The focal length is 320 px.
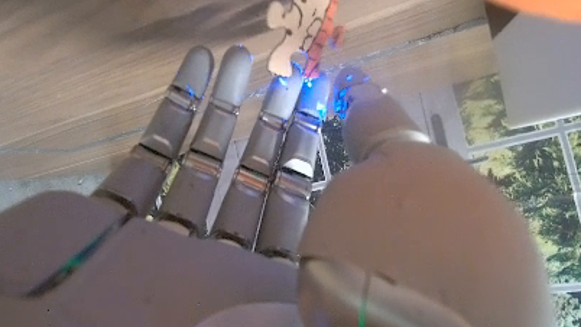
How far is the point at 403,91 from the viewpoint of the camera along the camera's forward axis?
0.473 m

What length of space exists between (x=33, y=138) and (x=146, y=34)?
0.241m

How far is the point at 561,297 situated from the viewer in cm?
45.9

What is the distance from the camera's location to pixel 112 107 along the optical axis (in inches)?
10.55

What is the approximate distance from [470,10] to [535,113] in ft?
0.269

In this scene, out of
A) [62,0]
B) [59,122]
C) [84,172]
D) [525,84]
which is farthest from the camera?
[84,172]

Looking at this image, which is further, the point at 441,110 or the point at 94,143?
the point at 441,110

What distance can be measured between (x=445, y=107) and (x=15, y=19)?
19.90 inches

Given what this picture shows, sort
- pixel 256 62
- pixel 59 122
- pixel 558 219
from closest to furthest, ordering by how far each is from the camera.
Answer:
pixel 256 62
pixel 59 122
pixel 558 219

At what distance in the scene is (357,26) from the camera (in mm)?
213

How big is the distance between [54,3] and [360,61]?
224mm

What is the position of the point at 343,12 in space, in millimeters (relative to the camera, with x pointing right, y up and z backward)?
(30, 80, -188)

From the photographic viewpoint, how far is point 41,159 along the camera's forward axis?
0.423 metres

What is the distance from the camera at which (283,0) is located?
0.162m

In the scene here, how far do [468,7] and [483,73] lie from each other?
268 millimetres

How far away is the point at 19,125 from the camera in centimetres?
26.5

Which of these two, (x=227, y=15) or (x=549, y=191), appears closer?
(x=227, y=15)

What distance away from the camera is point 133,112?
293 mm

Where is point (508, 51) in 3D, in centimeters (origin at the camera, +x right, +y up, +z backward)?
(13.5, 6.4, -20.8)

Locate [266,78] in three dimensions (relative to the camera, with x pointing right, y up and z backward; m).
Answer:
(-0.021, 0.068, -0.279)

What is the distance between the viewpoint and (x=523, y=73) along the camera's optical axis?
192 mm

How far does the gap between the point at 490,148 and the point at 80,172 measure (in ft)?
2.332

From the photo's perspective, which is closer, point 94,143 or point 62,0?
point 62,0
